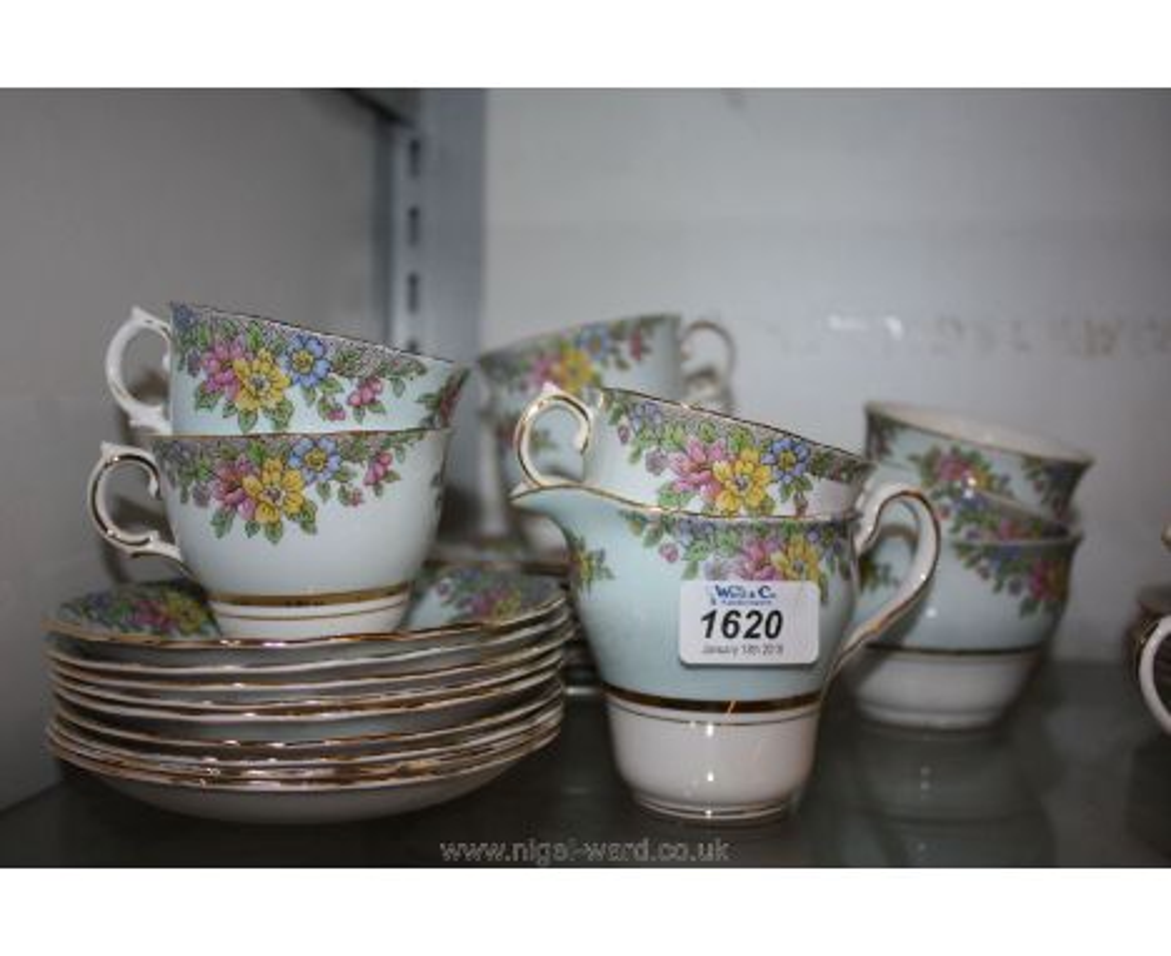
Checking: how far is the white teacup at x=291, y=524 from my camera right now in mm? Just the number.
521
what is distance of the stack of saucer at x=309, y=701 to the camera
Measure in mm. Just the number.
493
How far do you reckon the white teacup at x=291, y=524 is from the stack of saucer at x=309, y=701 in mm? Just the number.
55
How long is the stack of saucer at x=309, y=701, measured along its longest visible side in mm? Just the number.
137
